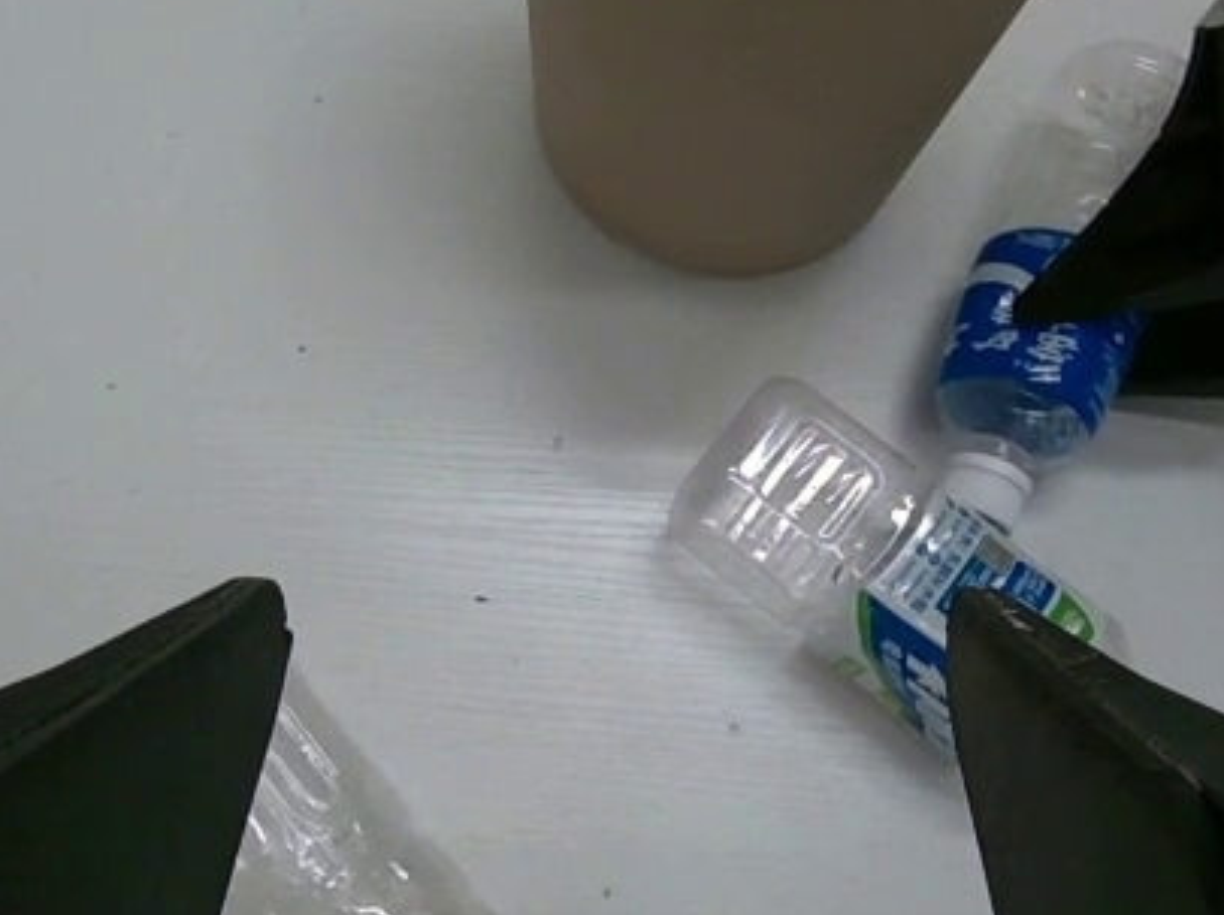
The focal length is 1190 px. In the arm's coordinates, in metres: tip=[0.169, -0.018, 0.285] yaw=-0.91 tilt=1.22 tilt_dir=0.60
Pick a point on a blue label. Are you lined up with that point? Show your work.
Blue label: pixel (1068, 366)
Spot straight below the gripper: (528, 780)
Offset right in the image ~ 0.183 m
Offset up in the image ~ 0.138 m
Image right, in the arm's axes = (cos(yaw), sin(yaw)) = (cos(-0.91), sin(-0.91)) = (0.614, -0.790)
Image up, in the arm's axes = (-sin(yaw), cos(yaw)) = (0.790, 0.614)
Move = offset right * image right + offset up * image up = 0.183 * (0.614, -0.790) + 0.138 * (0.790, 0.614) = (0.221, -0.060) m
Goal = tip + move = (0.169, -0.018) + (0.221, -0.060) = (0.390, -0.078) m
Distance to move = sqrt(0.221**2 + (-0.060)**2) = 0.229 m
Lined up (within 0.02 m)? 0.229 >= 0.02, so no
